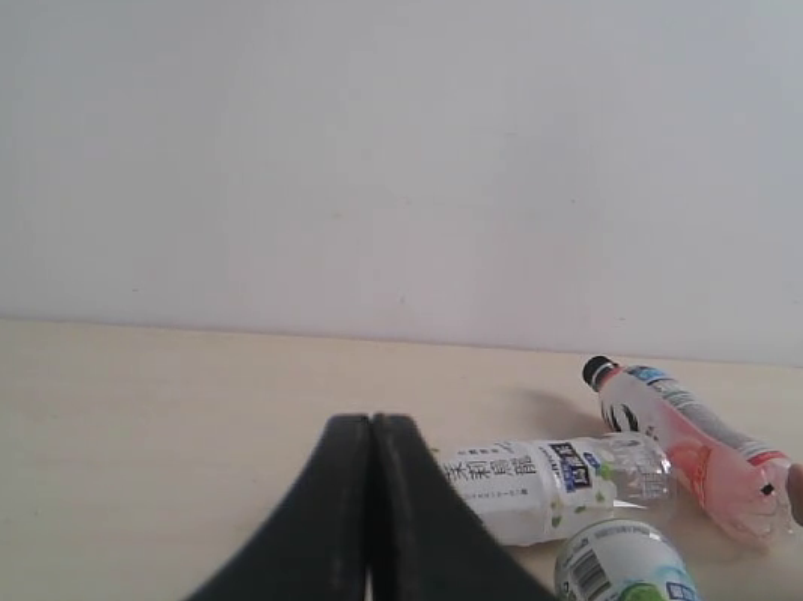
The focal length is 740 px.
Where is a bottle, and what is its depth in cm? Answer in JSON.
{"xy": [736, 474], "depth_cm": 49.1}
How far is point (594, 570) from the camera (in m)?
0.385
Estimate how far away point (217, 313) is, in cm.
69.2
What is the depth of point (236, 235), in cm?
66.2
